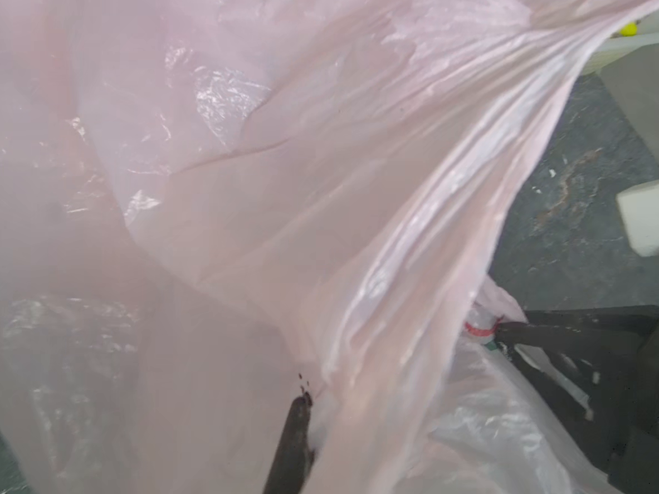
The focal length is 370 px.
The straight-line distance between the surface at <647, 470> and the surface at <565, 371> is 0.048 m.
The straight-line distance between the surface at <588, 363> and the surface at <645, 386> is 0.025 m.
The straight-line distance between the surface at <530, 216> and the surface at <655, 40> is 0.263 m.
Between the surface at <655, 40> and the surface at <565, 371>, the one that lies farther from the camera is the surface at <655, 40>.
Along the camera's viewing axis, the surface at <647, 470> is 0.171 m out.
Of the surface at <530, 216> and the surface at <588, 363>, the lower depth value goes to the surface at <588, 363>.
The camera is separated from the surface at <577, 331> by 0.200 m.
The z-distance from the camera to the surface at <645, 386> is 0.174 m.
